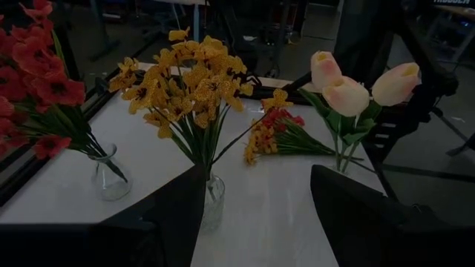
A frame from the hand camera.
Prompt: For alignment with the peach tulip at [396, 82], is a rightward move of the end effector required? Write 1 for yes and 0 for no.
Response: 1

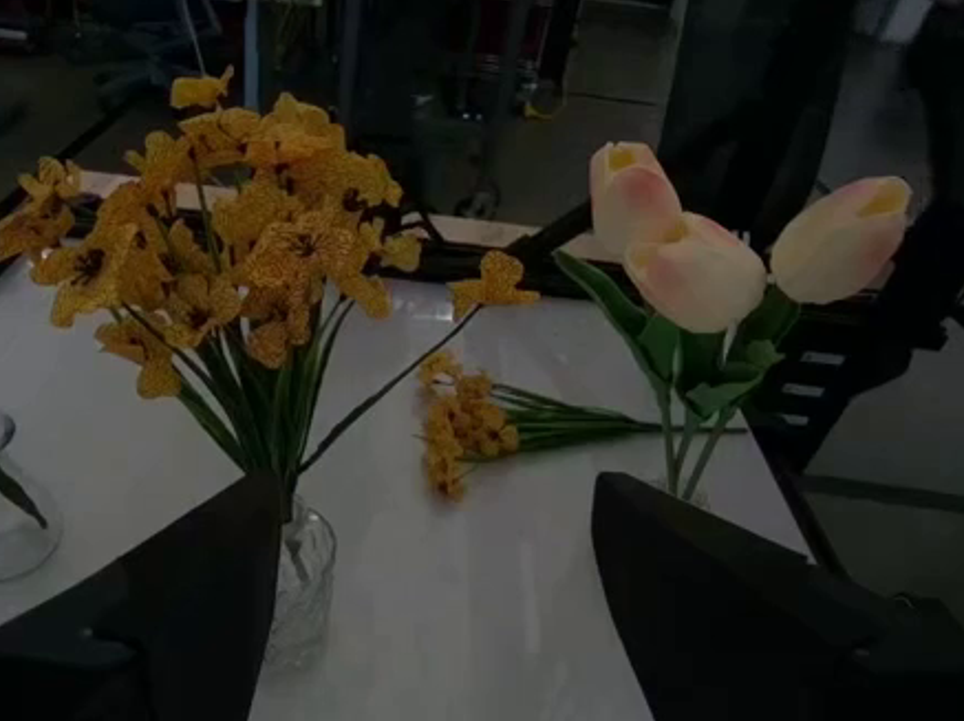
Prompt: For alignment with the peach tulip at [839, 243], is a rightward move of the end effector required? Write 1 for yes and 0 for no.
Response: 1

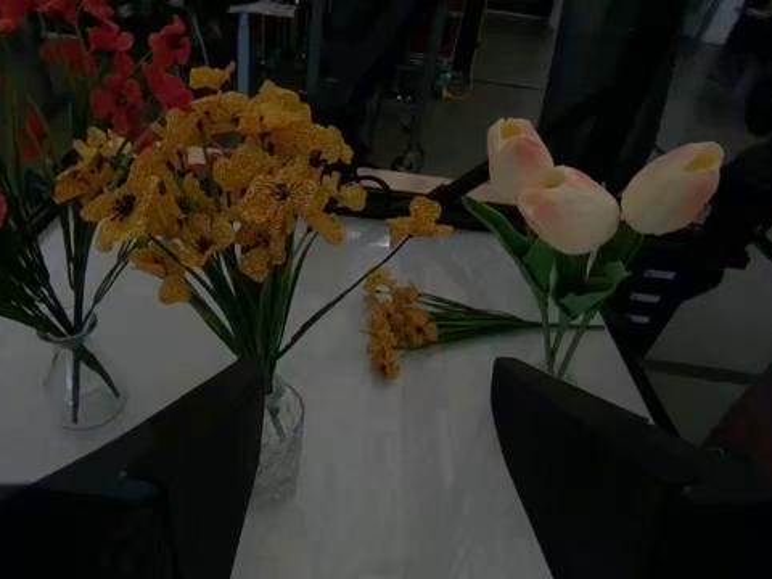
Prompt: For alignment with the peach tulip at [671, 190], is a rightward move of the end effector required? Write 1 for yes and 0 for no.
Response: 1

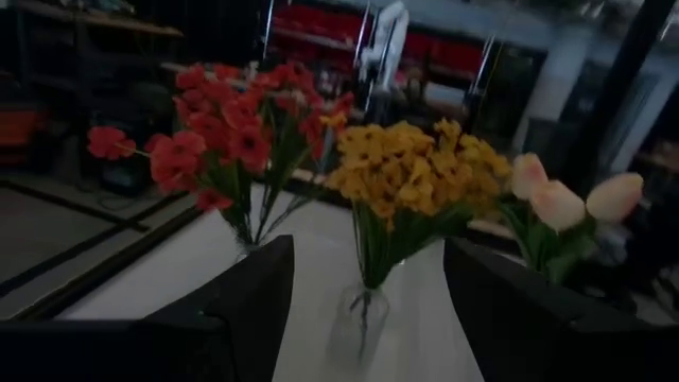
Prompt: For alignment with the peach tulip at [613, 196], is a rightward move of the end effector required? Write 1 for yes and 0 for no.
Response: 1

